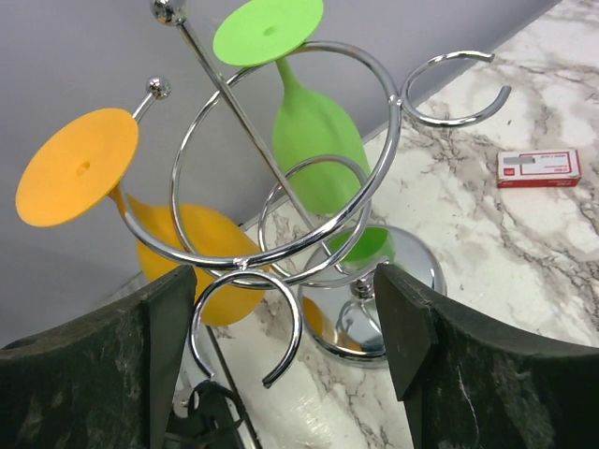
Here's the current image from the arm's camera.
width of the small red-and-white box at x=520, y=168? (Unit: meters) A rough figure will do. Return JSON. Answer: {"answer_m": 0.04}
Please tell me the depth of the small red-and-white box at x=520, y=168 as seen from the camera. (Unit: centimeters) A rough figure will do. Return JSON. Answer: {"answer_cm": 37}
